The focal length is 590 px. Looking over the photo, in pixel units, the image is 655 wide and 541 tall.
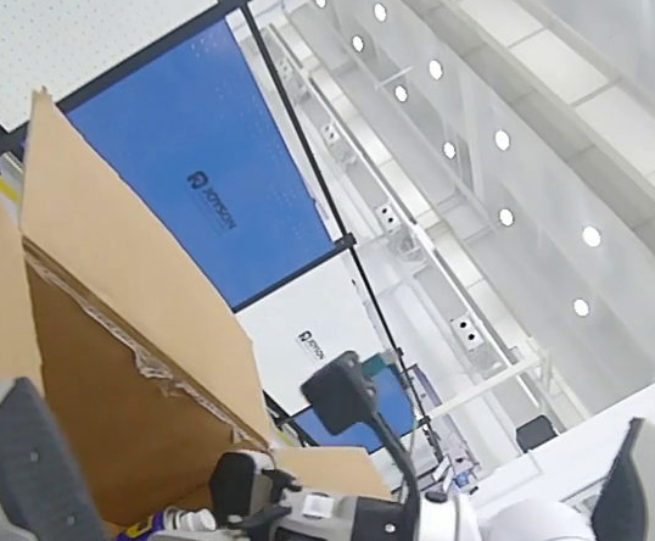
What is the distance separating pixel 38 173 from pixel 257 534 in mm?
227

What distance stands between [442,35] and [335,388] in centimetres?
921.2

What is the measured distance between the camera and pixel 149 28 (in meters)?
2.30

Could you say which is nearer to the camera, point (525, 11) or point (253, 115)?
point (253, 115)

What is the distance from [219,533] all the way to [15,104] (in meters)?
2.40

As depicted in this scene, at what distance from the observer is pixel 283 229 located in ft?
10.30

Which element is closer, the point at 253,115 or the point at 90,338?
the point at 90,338

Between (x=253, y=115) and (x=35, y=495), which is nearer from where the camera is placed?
(x=35, y=495)

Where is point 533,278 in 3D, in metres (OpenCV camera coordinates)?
(2.988, 0.111, 8.529)

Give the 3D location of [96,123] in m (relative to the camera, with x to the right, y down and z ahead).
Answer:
(-0.916, -0.577, 2.462)

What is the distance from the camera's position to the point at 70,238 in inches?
12.22

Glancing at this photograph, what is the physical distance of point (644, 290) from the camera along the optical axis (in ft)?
23.01

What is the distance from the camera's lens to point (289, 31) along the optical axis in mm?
10585

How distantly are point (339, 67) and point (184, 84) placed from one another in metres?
8.30

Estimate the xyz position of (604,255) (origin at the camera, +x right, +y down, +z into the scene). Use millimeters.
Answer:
(3500, -198, 7466)

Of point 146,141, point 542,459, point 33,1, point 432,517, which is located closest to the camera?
point 432,517

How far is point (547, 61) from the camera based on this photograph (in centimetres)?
753.7

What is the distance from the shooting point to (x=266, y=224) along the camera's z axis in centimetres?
308.4

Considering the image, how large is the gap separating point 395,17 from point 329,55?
4.354 feet

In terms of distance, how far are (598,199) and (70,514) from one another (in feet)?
25.39

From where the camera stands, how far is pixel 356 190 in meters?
9.44

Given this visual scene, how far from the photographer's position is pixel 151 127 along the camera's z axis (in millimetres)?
2553

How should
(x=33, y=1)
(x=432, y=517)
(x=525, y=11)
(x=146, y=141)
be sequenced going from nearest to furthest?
1. (x=432, y=517)
2. (x=33, y=1)
3. (x=146, y=141)
4. (x=525, y=11)
